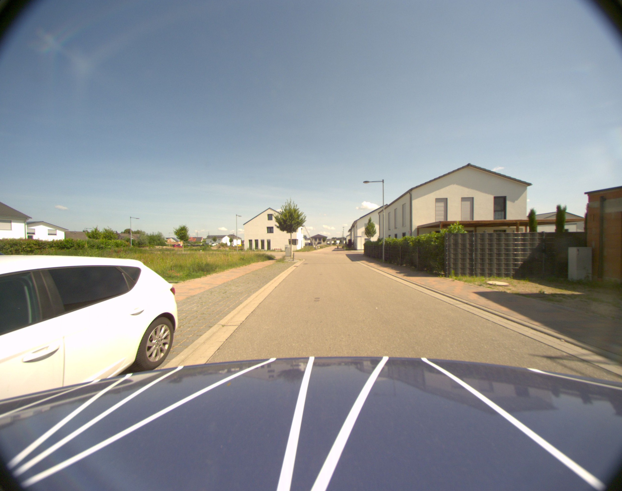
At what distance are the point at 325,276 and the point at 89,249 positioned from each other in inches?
1304

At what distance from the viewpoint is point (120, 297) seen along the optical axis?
7.95 ft

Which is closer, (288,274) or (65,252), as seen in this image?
(288,274)

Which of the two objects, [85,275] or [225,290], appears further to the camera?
[225,290]

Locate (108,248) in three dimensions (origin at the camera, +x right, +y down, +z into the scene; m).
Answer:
(-29.88, 0.01, 32.06)

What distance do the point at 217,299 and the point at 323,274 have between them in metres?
6.86

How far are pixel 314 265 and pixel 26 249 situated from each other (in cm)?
3160

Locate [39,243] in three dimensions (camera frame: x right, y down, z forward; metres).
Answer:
(-30.82, -0.46, 24.73)

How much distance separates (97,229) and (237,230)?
35.2m

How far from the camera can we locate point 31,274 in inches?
84.6

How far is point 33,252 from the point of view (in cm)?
2439

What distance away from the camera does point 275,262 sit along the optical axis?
67.3 ft

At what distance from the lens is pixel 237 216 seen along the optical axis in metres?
34.1

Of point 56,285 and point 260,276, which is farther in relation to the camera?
point 260,276

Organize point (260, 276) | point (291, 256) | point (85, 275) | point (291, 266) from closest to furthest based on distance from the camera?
point (85, 275) → point (260, 276) → point (291, 266) → point (291, 256)

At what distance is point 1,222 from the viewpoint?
30.2m

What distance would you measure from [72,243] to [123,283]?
3786cm

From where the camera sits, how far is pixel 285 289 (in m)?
8.61

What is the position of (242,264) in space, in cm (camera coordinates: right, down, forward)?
(-534, 128, 1684)

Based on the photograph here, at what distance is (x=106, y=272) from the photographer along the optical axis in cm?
284

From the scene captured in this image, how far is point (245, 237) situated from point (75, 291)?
160 ft

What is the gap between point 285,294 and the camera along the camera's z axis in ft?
25.0

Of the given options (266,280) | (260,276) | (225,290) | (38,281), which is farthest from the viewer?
(260,276)
